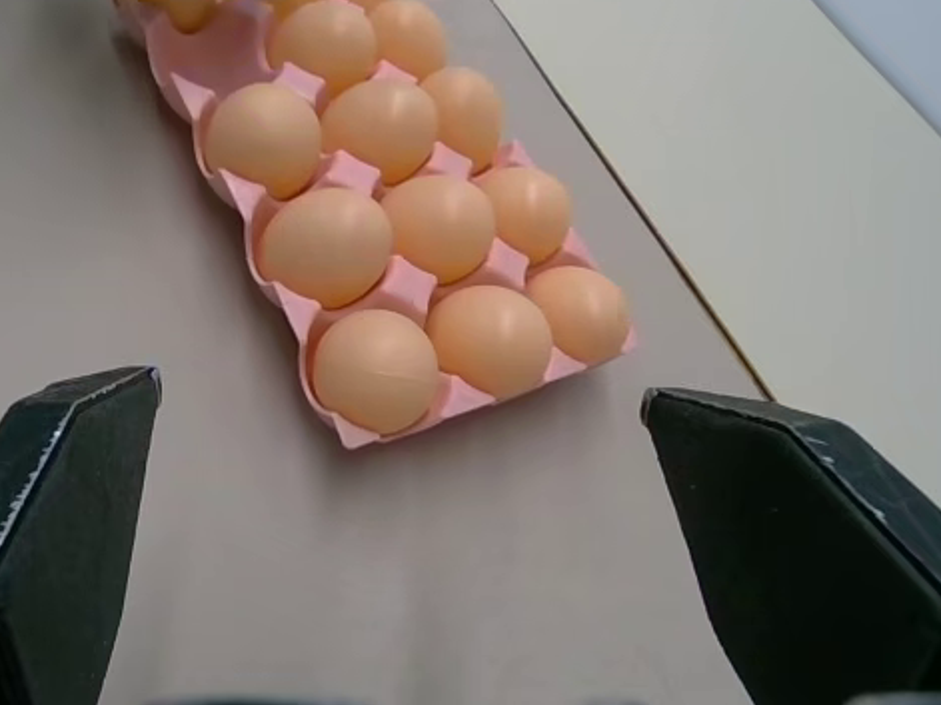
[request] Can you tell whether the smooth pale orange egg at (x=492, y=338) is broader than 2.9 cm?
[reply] yes
